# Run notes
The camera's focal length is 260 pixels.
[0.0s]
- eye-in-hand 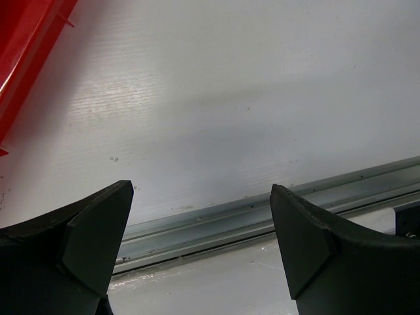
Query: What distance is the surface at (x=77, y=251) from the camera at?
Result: 9.2 cm.
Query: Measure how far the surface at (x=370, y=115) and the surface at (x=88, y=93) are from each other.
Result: 34.4 cm.
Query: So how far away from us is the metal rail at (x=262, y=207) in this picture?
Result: 33.9 cm.
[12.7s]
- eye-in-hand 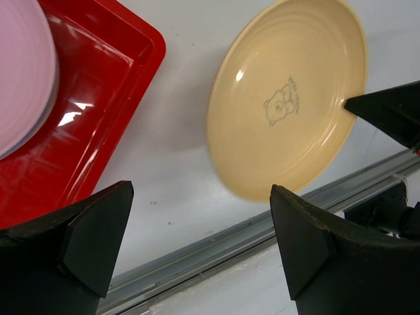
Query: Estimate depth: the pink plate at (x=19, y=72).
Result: 21.6 cm.
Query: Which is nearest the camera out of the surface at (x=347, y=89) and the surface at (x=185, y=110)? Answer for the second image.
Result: The surface at (x=347, y=89).
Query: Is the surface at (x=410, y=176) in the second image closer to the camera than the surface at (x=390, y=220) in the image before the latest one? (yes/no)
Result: No.
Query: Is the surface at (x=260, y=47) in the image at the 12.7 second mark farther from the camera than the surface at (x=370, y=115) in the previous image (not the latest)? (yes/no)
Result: No.
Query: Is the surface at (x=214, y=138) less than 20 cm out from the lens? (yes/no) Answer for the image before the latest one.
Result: No.
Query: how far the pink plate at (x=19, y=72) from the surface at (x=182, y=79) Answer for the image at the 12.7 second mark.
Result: 18.5 cm.
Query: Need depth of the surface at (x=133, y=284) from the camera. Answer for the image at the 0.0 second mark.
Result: 31.6 cm.
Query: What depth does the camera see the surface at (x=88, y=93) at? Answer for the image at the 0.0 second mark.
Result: 27.0 cm.
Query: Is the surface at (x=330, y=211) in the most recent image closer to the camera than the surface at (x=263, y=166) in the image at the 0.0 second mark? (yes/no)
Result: No.
